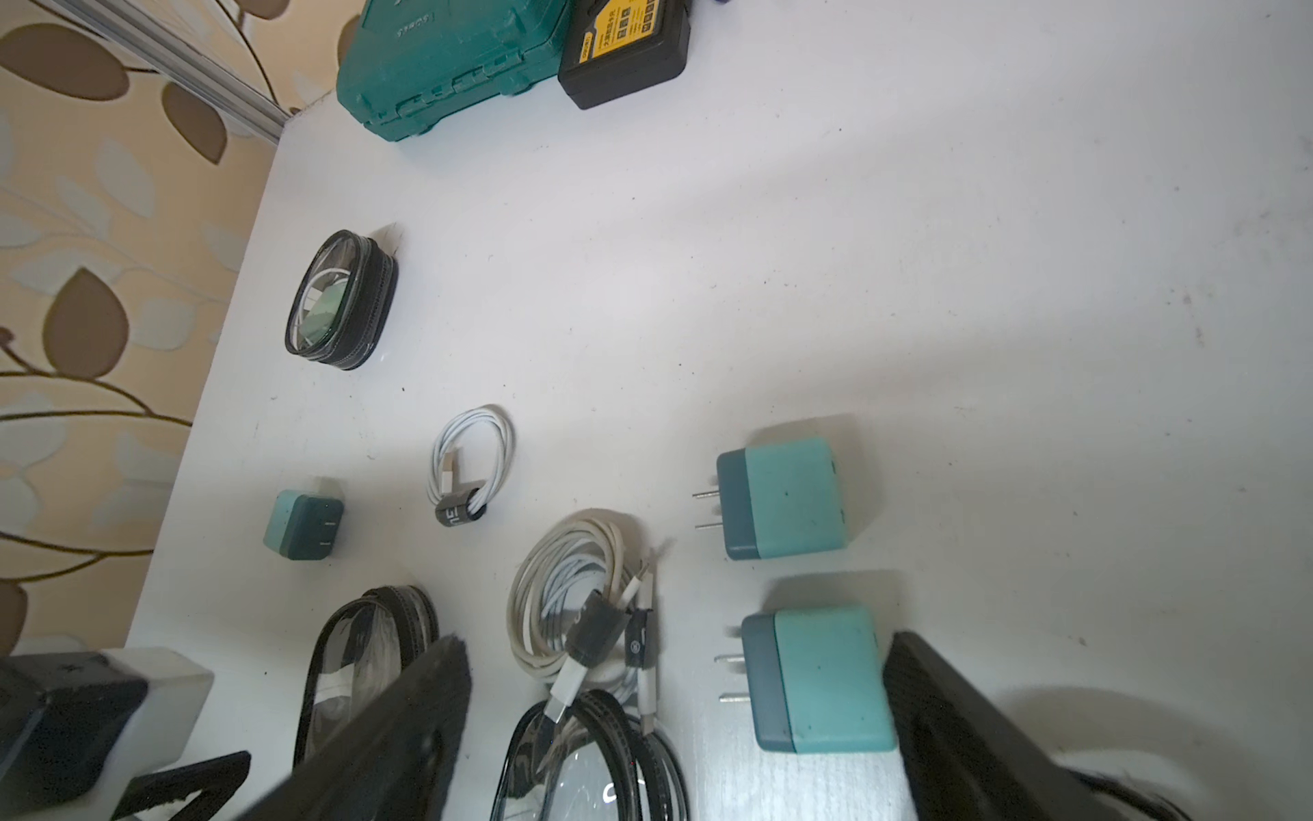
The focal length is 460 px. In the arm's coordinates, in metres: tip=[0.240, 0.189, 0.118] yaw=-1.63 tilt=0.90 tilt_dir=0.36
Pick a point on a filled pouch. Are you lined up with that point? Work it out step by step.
Filled pouch: pixel (340, 299)
Going straight down, the gripper lands at: (777, 626)
Offset right in the picture ≈ -0.334 m
Offset up in the picture ≈ 0.207 m
Picture right, in the arm's axes = (cos(yaw), sin(yaw)) = (cos(-1.63), sin(-1.63)) = (-0.059, -0.998)
Picture up, in the arm's axes = (-sin(yaw), cos(yaw)) = (0.998, -0.059)
Move = offset right * picture right + offset up * picture up = -0.334 * (-0.059, -0.998) + 0.207 * (0.998, -0.059) = (0.226, 0.321) m
Goal = tip + move = (0.240, 0.189) + (0.226, 0.321) = (0.466, 0.510) m
Length of the move = sqrt(0.226^2 + 0.321^2) = 0.393 m
Lined up (within 0.02 m)? 0.393 >= 0.02, so no
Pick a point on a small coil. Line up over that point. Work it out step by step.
Small coil: pixel (442, 470)
Going straight down, the gripper lands at: (777, 626)
Offset right in the picture ≈ -0.222 m
Offset up in the picture ≈ 0.075 m
Picture right, in the arm's axes = (cos(yaw), sin(yaw)) = (cos(-1.63), sin(-1.63)) = (-0.059, -0.998)
Picture up, in the arm's axes = (-sin(yaw), cos(yaw)) = (0.998, -0.059)
Move = offset right * picture right + offset up * picture up = -0.222 * (-0.059, -0.998) + 0.075 * (0.998, -0.059) = (0.088, 0.217) m
Goal = tip + move = (0.240, 0.189) + (0.088, 0.217) = (0.328, 0.406) m
Length of the move = sqrt(0.088^2 + 0.217^2) = 0.234 m
Lined up already (within 0.02 m)? 0.234 >= 0.02, so no
